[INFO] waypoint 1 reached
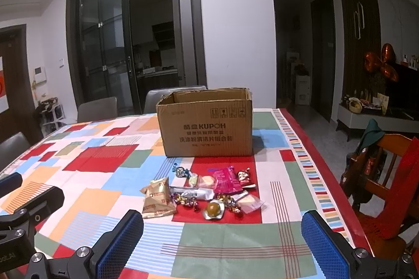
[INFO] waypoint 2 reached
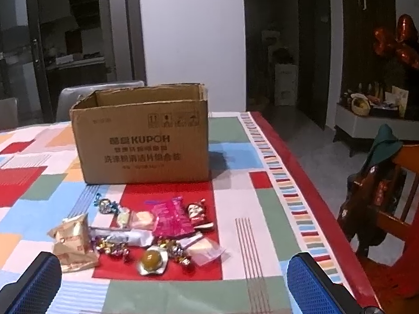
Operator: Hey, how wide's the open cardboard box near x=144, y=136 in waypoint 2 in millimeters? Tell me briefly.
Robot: Around 231 millimeters, I'd say.
